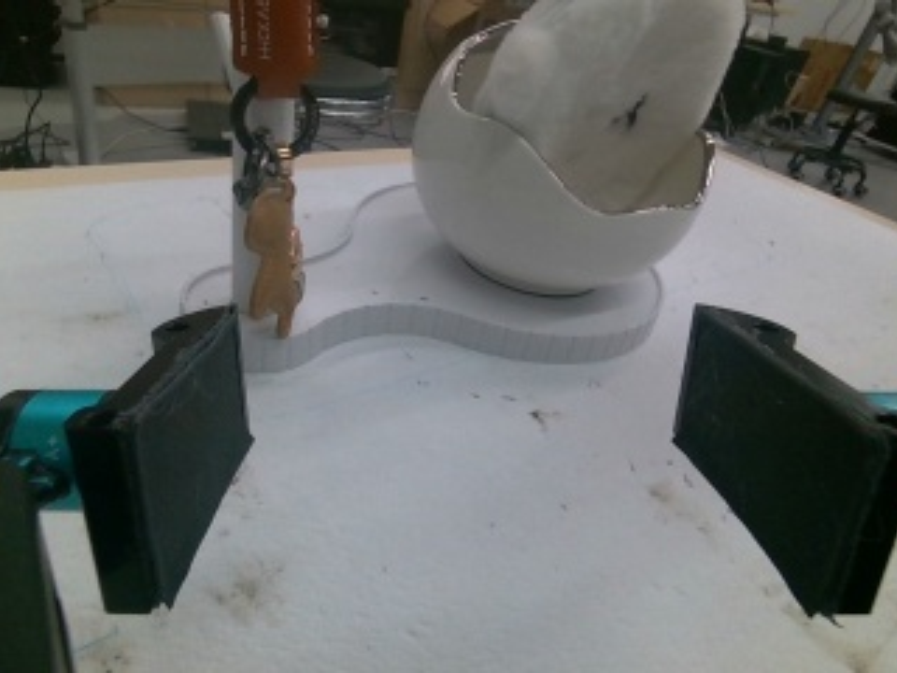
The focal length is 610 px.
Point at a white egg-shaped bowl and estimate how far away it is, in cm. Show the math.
Location: (550, 245)
Edges: (425, 107), (670, 247)
Size in pixels = √((670 - 425)² + (247 - 107)²) = 282 px
True size ≈ 12.1 cm
Distance from the camera = focal length · true size / size in pixels = 610 · 12.1 / 282 = 26.2 cm
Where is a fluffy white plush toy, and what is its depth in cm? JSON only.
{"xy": [609, 65], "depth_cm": 22.5}
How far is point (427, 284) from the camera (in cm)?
27.9
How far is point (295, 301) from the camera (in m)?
0.227
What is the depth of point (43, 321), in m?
0.232
